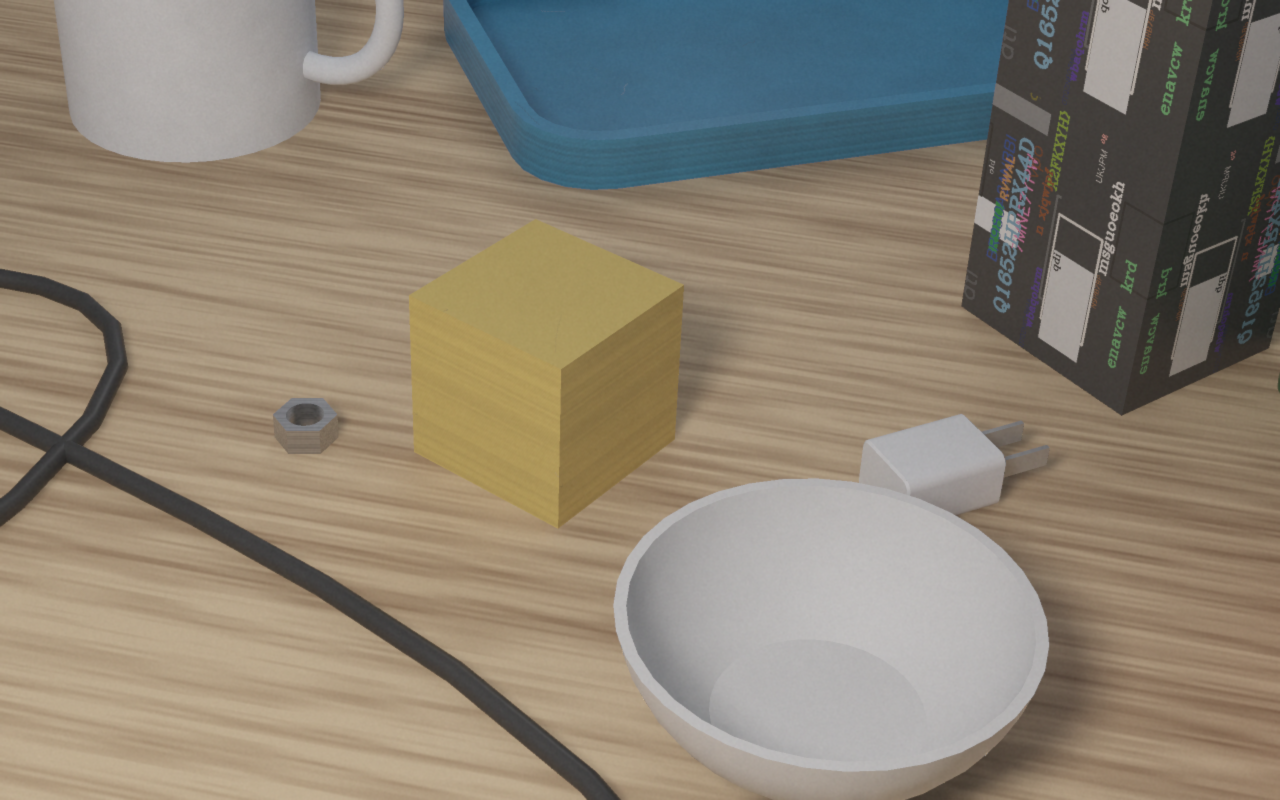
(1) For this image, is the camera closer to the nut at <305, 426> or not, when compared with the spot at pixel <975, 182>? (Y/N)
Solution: Y
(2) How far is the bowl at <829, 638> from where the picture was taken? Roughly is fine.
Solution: 528mm
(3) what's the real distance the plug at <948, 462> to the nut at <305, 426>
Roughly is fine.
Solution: 182mm
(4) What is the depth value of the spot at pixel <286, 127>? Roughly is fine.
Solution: 737mm
